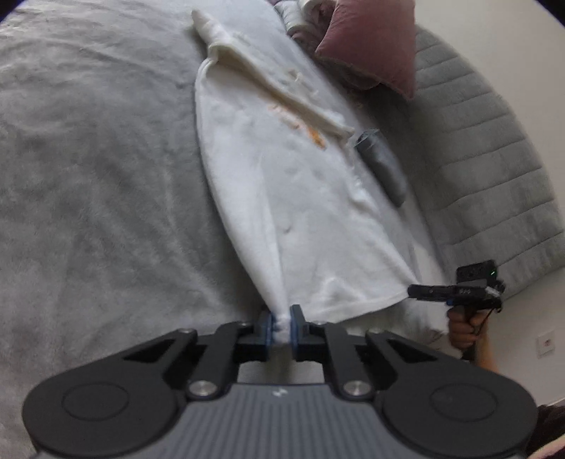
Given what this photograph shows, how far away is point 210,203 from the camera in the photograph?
0.17 meters

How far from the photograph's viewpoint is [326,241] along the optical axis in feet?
0.83

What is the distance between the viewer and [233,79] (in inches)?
10.32

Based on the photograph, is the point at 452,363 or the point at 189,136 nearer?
the point at 452,363

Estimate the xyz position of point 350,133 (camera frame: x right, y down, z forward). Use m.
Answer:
(0.140, -0.230, 0.476)

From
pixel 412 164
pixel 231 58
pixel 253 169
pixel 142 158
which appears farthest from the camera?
pixel 412 164

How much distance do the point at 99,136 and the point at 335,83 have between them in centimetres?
92.8

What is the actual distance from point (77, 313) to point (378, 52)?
99.6 centimetres

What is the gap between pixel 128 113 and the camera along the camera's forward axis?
13.8 centimetres

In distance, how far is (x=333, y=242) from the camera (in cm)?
26.2

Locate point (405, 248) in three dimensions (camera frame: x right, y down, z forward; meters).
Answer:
(0.270, -0.003, 0.529)

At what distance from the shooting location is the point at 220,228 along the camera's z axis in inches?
6.57

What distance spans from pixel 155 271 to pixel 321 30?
1051mm

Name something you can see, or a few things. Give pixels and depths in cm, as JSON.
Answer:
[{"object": "grey fleece blanket", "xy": [88, 177], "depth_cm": 10.7}, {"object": "white fleecy garment", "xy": [282, 184], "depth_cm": 24.4}]

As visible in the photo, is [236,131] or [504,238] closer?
[236,131]

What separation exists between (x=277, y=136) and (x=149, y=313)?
0.784 ft

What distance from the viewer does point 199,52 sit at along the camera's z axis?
23.8cm

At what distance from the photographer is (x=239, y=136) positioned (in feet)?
0.72
